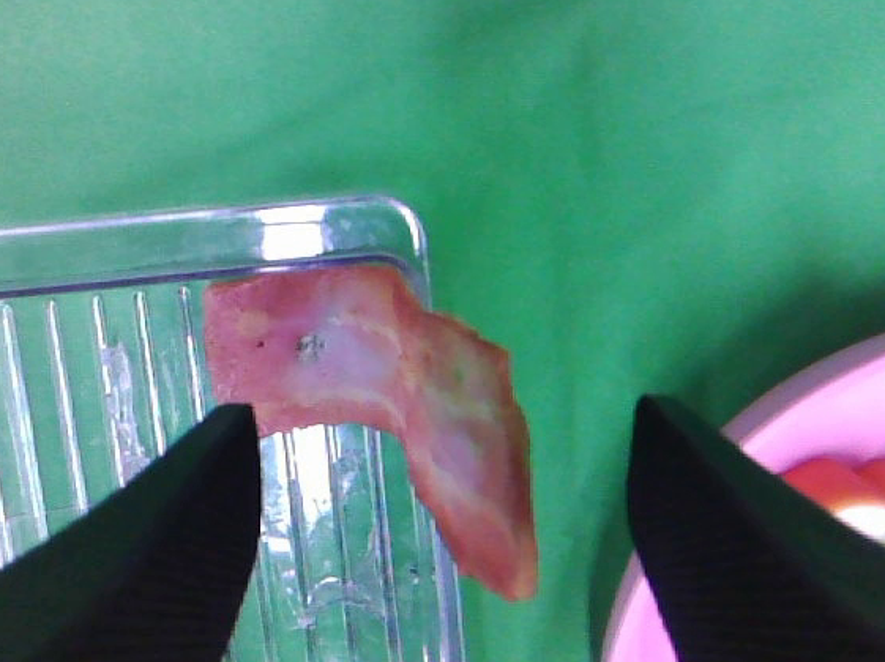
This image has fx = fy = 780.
Q1. Camera distance of the tray at (37, 380)?
1. 9.2 centimetres 2. 20.0 centimetres 3. 43.5 centimetres
A1. 2. 20.0 centimetres

Q2. Does the tray at (37, 380) sit on the left-hand side of the gripper in this picture?
1. No 2. Yes
A2. 2. Yes

